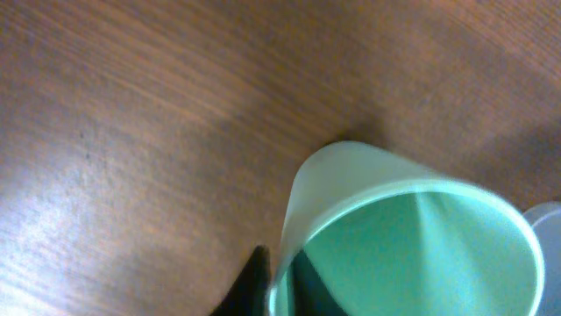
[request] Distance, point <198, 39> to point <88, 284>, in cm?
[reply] Approximately 17.0cm.
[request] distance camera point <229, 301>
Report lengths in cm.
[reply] Close to 6.1cm.
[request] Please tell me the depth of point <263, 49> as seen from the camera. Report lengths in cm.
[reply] About 14.0cm.
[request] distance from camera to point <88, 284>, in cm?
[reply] That's 18.3cm.
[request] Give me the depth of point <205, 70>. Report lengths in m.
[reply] Estimated at 0.143m.
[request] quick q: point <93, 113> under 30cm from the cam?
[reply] Yes
